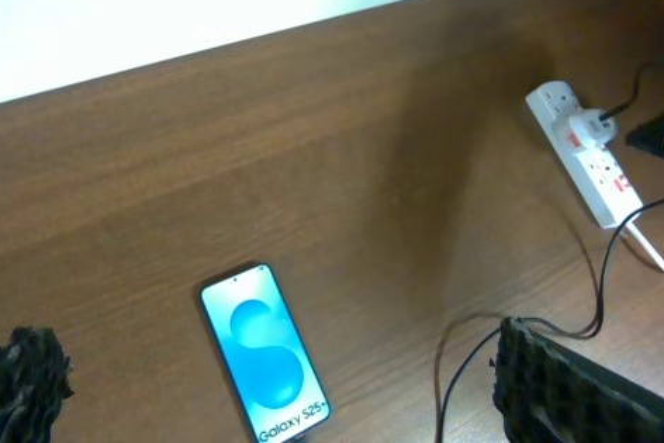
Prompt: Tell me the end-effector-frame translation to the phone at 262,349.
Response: 0.8 inches left / 10.0 inches down / 10.0 inches forward

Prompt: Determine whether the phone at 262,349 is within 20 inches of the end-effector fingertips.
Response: yep

